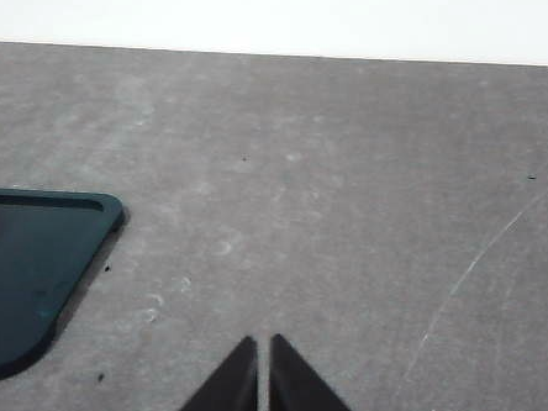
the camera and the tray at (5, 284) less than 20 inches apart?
Yes.
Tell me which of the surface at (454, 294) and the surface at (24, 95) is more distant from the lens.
surface at (24, 95)
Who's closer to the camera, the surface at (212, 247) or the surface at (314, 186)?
surface at (212, 247)
